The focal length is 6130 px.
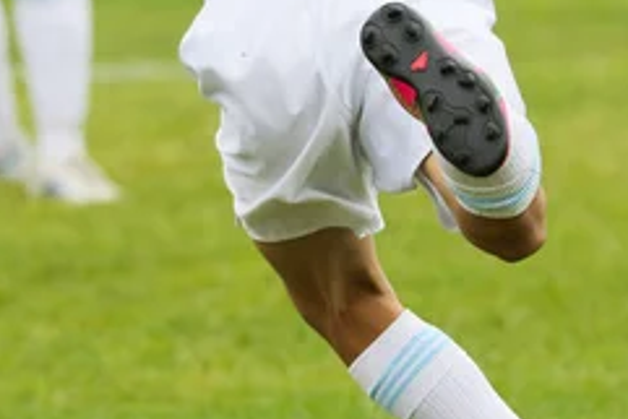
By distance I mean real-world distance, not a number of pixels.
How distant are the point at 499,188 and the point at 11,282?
8.51 metres

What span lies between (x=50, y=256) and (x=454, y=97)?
9.24 m

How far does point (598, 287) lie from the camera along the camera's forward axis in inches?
637

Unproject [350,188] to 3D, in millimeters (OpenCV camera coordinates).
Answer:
(57, -32, 9500)

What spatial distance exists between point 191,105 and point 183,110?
0.14 m

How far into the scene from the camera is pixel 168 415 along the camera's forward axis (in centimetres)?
1381

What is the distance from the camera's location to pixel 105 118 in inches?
858

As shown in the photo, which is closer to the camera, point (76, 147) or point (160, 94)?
point (76, 147)

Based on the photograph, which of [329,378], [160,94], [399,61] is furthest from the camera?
[160,94]

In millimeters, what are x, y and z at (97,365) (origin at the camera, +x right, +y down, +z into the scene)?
(-530, 383, 15025)

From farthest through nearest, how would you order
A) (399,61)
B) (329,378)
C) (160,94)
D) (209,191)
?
(160,94) > (209,191) > (329,378) > (399,61)

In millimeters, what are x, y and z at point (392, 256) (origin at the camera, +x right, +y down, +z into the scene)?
(219, 131, 17126)

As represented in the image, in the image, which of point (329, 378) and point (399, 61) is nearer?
point (399, 61)

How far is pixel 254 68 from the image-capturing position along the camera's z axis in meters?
9.23

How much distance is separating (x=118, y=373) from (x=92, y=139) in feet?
20.4

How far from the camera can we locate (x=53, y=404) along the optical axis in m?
14.2

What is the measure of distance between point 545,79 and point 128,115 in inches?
63.2

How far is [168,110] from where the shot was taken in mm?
21986

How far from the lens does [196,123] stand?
21330 mm

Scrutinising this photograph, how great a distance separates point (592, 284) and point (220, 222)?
2185mm

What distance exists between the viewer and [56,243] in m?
17.7

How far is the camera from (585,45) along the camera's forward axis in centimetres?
2514

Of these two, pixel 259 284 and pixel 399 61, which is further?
pixel 259 284
